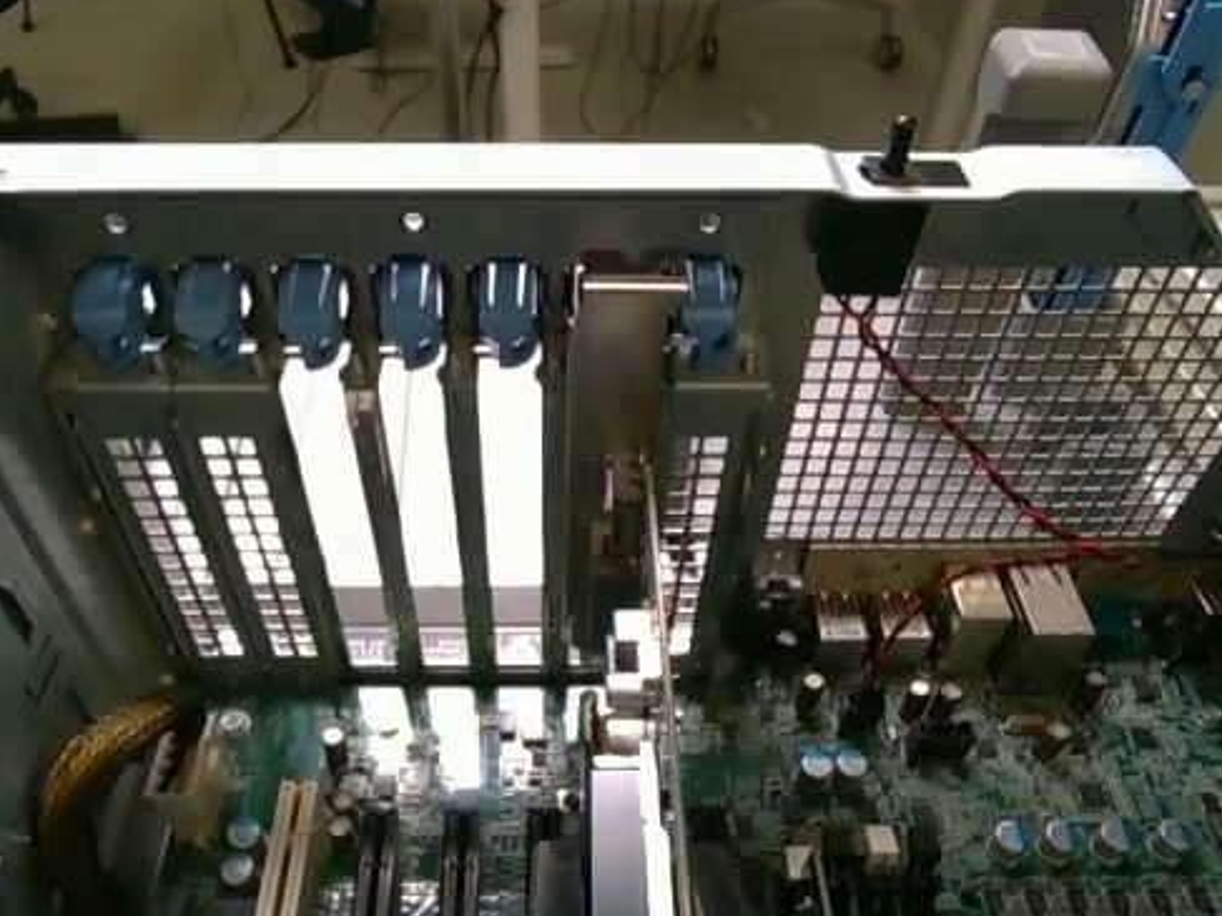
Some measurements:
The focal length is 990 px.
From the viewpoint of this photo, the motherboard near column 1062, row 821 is 24.4cm away.
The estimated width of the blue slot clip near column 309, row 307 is 1.4cm.
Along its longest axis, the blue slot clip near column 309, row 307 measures 2.2cm.
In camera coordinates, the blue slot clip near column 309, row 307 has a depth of 19.9cm.
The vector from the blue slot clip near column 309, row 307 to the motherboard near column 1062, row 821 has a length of 21.7cm.
